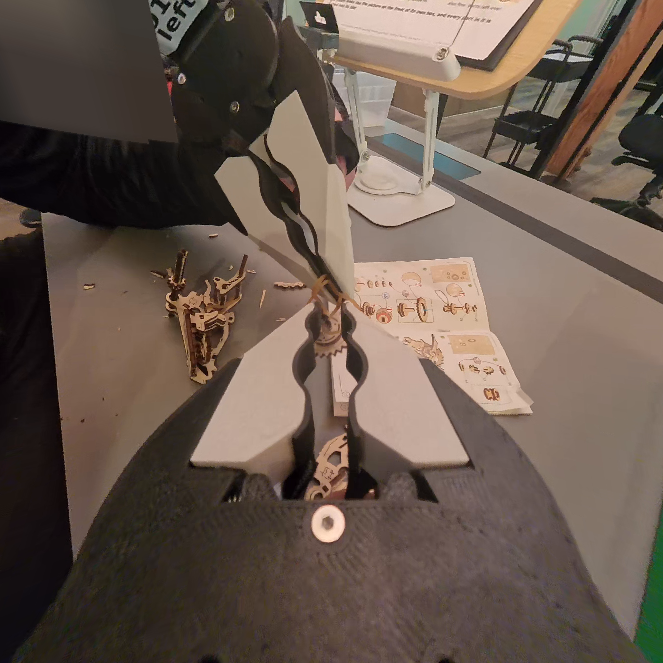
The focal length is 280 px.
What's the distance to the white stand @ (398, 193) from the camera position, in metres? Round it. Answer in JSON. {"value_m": 0.46}
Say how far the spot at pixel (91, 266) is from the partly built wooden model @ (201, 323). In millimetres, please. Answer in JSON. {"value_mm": 205}
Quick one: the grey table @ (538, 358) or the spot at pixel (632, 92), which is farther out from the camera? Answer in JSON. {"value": "spot at pixel (632, 92)"}
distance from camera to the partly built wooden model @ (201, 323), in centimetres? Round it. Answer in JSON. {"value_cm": 23}
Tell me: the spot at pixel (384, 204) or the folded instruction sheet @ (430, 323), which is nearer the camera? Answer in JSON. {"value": "folded instruction sheet @ (430, 323)"}
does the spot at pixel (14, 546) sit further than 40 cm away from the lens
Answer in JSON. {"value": false}
